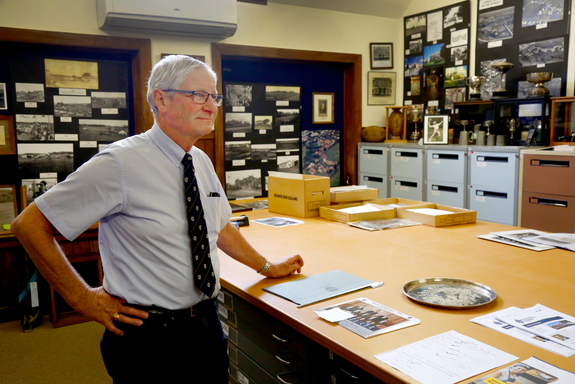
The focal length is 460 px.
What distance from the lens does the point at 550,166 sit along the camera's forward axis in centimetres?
361

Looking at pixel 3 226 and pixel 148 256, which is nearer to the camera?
pixel 148 256

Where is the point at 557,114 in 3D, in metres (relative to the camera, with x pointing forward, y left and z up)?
(4.05, -2.38, 0.68)

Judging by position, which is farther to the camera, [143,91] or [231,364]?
[143,91]

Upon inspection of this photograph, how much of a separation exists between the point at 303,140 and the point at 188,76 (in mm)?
3929

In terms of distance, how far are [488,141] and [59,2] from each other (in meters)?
3.92

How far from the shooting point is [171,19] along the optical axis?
3.77m

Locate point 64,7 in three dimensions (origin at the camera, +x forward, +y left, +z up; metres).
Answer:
(3.75, 1.82, 1.51)

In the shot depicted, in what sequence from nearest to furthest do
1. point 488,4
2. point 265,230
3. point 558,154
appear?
1. point 265,230
2. point 558,154
3. point 488,4

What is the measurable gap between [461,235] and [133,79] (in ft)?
10.5

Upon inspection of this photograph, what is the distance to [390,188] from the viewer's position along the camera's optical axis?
5152 mm

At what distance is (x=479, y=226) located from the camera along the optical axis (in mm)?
2559

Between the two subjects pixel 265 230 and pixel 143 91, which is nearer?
pixel 265 230

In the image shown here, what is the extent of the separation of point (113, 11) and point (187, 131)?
8.52ft

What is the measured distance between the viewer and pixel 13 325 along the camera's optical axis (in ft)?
11.3

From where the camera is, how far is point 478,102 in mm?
4629

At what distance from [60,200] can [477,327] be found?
1198 mm

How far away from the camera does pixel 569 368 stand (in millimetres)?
1050

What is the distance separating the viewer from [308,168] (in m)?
5.42

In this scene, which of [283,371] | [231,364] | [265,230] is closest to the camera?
[283,371]

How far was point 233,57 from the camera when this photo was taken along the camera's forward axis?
15.5ft

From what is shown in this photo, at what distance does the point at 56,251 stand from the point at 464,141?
13.4ft

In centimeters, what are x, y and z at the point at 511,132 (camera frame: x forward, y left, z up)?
(438, -214, 57)
